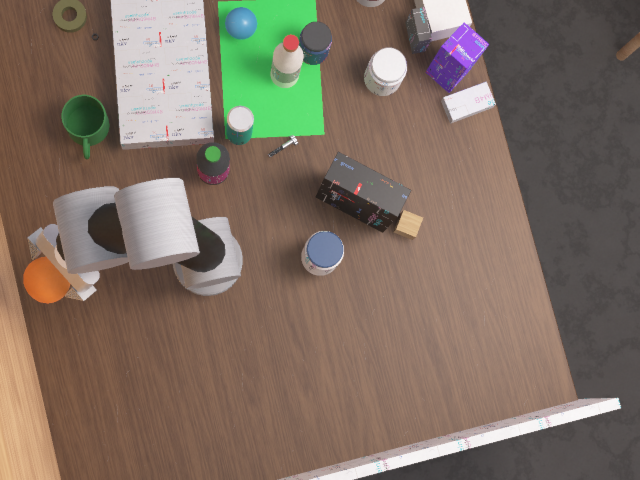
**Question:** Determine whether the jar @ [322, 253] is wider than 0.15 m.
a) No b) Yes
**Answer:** a) No

